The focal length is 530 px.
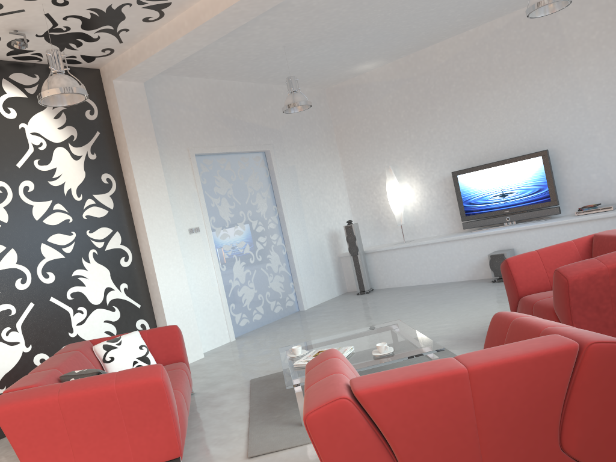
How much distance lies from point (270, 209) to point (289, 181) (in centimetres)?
59

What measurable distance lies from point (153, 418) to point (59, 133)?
3.68 metres

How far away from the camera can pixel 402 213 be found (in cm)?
842

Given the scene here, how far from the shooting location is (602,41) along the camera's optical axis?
6.66m

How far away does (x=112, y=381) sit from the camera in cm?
304

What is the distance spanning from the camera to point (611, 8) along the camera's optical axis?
6557 mm

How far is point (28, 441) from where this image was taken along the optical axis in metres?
2.95

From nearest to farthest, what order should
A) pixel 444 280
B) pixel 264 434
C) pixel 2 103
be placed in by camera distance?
1. pixel 264 434
2. pixel 2 103
3. pixel 444 280

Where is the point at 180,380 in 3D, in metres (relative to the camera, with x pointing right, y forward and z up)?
(-0.93, 3.91, -1.10)

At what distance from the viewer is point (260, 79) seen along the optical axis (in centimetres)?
785

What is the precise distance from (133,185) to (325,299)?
3.72 metres

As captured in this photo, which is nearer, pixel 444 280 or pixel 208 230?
pixel 208 230

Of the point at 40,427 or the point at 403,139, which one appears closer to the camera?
the point at 40,427

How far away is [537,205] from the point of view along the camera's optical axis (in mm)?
7209

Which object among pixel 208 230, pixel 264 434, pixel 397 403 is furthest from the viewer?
pixel 208 230

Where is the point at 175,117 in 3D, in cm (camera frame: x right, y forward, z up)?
(-168, 677, 145)

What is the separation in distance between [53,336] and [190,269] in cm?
180

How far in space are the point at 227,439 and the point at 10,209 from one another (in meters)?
3.19

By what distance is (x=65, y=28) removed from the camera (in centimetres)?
486

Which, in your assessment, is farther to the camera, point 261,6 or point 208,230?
point 208,230

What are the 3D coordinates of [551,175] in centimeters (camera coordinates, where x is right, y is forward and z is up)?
(321, 704, 73)

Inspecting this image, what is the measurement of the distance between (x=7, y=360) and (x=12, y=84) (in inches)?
105

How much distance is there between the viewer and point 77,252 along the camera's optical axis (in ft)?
18.1
